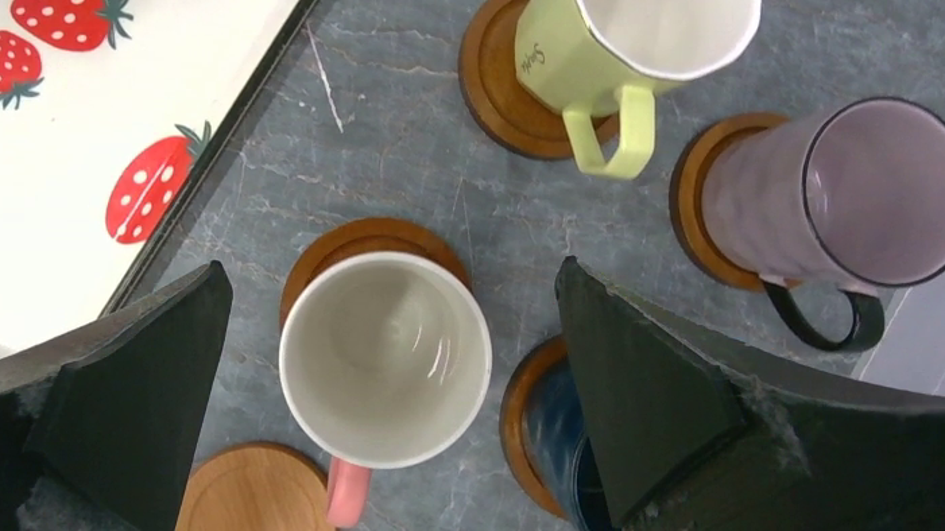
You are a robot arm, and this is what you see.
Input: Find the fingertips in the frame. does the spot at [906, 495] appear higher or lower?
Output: lower
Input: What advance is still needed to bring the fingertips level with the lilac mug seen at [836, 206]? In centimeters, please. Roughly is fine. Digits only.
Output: 13
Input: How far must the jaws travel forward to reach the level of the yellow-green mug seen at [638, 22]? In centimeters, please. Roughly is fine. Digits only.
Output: 19
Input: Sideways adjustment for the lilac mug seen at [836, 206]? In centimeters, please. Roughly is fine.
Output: right 25
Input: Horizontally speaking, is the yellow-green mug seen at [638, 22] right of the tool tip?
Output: yep
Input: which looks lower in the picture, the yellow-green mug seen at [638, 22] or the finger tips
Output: the finger tips
